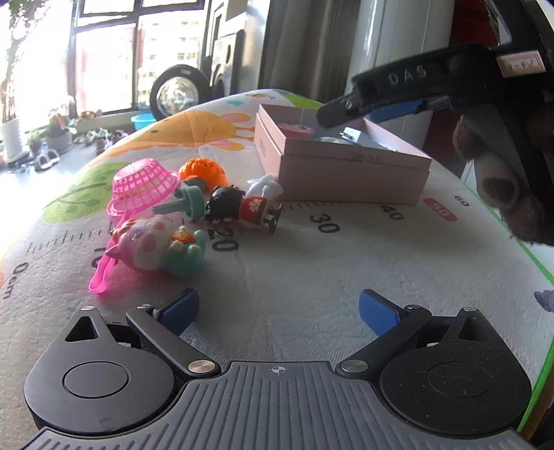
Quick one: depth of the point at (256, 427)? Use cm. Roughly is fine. about 4 cm
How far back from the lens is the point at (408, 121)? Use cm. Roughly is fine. about 71 cm
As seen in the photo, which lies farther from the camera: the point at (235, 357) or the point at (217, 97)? the point at (217, 97)
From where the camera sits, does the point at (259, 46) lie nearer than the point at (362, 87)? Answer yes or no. no
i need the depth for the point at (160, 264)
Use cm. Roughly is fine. about 15 cm
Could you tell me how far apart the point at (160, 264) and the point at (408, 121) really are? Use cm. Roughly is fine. about 83 cm
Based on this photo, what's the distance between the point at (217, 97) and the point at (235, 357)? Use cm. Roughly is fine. about 160 cm
